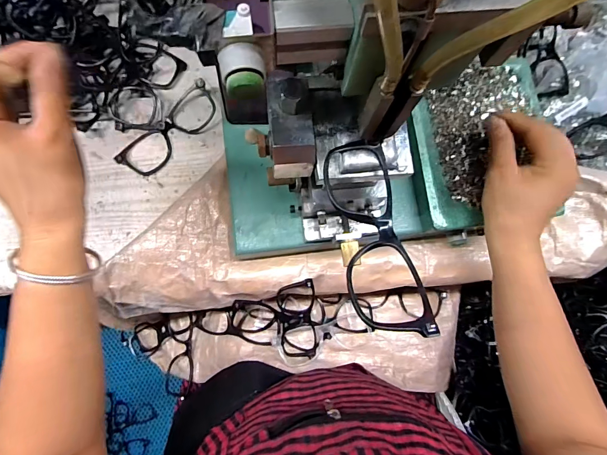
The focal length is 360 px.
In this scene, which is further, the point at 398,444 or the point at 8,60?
the point at 398,444

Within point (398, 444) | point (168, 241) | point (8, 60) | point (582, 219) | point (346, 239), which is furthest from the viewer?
point (582, 219)

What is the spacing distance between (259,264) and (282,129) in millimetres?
203

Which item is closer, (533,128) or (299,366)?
(533,128)

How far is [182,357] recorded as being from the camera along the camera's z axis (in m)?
0.548

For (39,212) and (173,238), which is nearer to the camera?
(39,212)

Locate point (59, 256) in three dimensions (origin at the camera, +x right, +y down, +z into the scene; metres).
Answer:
(-0.178, 0.021, 0.258)

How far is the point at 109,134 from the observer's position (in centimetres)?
44.1

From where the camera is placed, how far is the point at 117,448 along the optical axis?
1.039m

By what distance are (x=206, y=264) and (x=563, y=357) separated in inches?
14.70

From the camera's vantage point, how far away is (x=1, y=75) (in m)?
0.224

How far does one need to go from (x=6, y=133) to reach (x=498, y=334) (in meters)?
0.452

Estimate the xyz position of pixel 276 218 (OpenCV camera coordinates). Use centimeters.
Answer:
(-3.0, -1.0, 39.4)

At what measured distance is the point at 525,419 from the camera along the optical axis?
350mm

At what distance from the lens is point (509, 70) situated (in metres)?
0.410

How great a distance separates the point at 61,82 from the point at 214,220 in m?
0.208

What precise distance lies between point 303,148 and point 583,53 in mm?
435

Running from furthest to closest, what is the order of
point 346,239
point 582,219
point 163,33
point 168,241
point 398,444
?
1. point 582,219
2. point 168,241
3. point 346,239
4. point 398,444
5. point 163,33

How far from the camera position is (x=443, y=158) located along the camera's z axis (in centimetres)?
39.2

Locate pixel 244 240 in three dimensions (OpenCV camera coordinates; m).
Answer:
(-0.064, 0.014, 0.384)

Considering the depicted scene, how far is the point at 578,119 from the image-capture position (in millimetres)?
440

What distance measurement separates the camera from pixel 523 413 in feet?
1.153

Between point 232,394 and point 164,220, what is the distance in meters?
0.221
